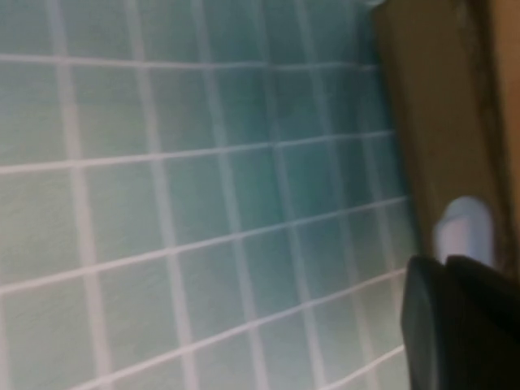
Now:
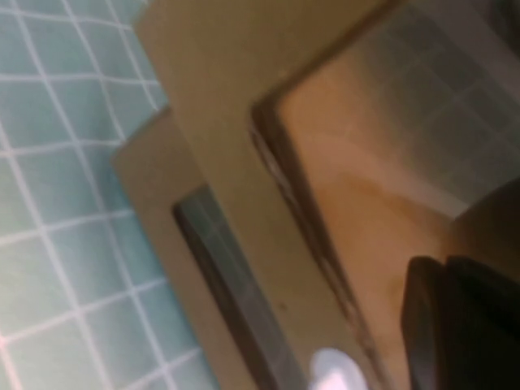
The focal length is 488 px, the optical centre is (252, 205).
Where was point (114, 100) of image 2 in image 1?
out of view
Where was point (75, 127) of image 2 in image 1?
out of view
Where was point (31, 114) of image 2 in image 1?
out of view
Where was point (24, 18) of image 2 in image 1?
out of view
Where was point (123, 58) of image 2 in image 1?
out of view
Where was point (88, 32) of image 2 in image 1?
out of view
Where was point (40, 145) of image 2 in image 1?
out of view
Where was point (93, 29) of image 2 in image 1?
out of view
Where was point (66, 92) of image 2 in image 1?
out of view
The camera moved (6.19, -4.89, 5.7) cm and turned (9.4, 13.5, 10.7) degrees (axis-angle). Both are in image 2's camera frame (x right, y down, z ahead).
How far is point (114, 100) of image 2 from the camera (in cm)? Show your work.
Match in image 1: out of view, so can't triangulate
Depth ≈ 35.9 cm
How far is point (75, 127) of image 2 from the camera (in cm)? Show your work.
Match in image 1: out of view, so can't triangulate
Depth ≈ 32.3 cm
